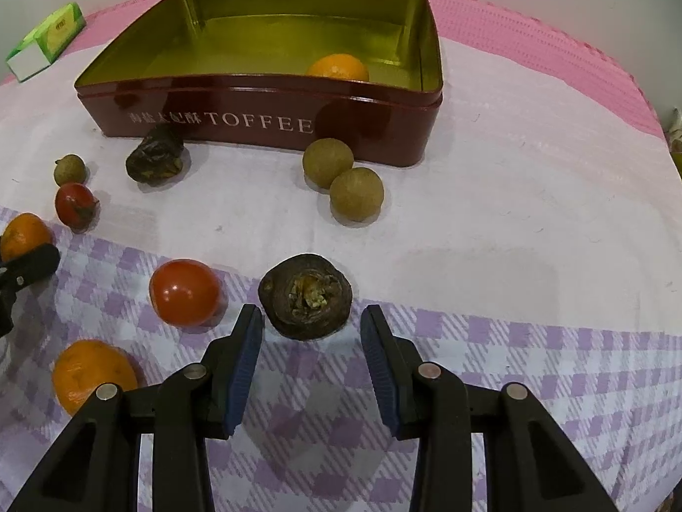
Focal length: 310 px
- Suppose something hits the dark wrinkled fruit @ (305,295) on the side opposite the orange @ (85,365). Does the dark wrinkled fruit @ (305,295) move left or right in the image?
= left
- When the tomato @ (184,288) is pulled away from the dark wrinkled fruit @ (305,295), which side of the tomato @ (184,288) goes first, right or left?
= left
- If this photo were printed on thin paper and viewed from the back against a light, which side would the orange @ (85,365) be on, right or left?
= right
